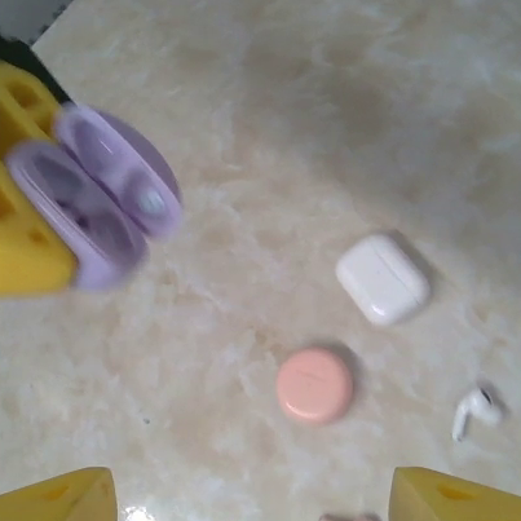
> To be placed on the round pink case @ (x=314, y=384), does the white case @ (x=383, y=278) have to go down or up in the frame?
down
> Is the gripper opening of 3.8 cm wide enough to fit around the white case @ (x=383, y=278)? (yes/no)
no
> Does the width of the round pink case @ (x=314, y=384) fall short of 2 cm? (yes/no)
no
> Determine whether the white case @ (x=383, y=278) must move left or right to become horizontally centred in the image.
left
